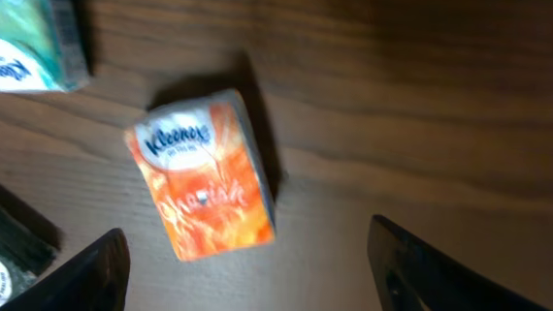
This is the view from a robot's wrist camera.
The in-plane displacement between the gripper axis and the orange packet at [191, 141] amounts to 2.1 cm left and 1.1 cm up.
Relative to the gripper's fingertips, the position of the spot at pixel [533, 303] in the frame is lower.
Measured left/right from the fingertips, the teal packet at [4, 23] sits 9.4 cm left.
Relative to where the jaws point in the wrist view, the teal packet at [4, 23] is 6.0 cm up.
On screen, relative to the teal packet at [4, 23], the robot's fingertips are lower.
